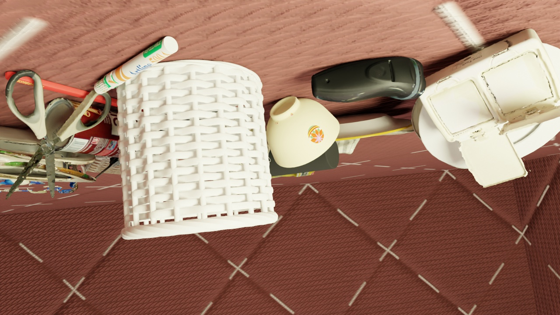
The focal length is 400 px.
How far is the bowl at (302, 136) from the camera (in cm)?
62.3
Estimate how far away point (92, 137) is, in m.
0.527
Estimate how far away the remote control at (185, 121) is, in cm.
67.6
